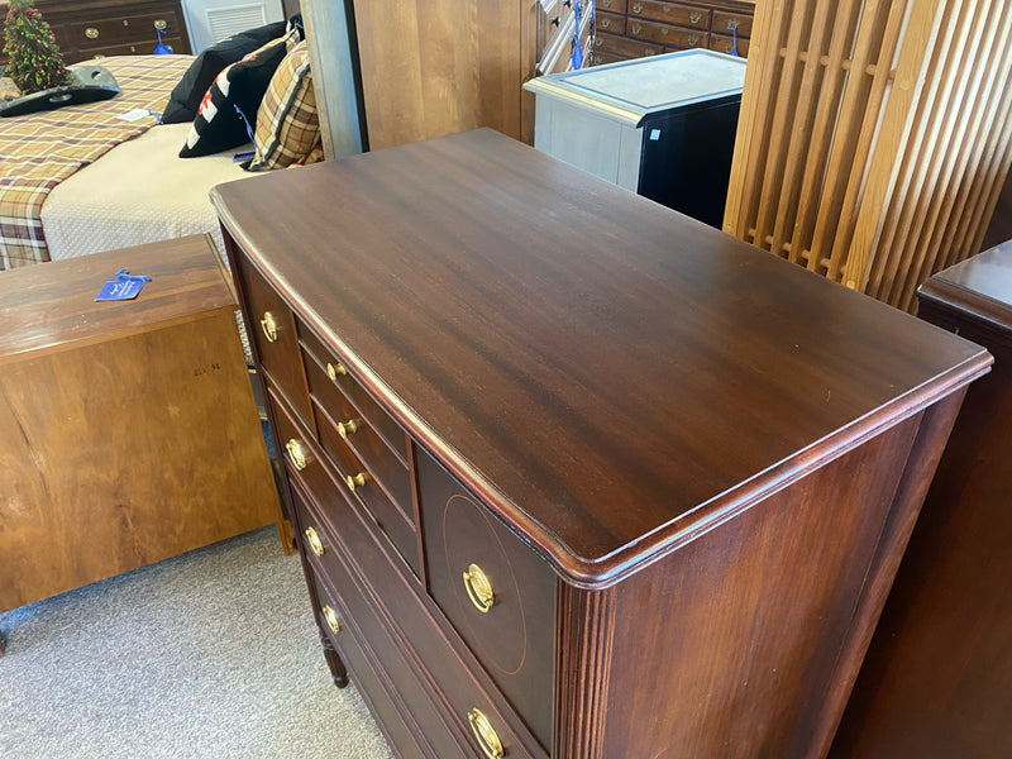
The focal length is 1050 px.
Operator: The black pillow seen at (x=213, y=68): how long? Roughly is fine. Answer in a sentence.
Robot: A ruler laid along the black pillow seen at (x=213, y=68) would read about 55 cm.
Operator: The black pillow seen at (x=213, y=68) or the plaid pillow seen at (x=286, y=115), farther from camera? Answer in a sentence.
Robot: Ranking the black pillow seen at (x=213, y=68) and the plaid pillow seen at (x=286, y=115) by depth, the farther comes out as the black pillow.
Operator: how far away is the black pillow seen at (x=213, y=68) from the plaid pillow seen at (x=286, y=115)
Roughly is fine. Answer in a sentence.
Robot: The direct distance between the plaid pillow seen at (x=286, y=115) and the black pillow seen at (x=213, y=68) works out to 93 cm.
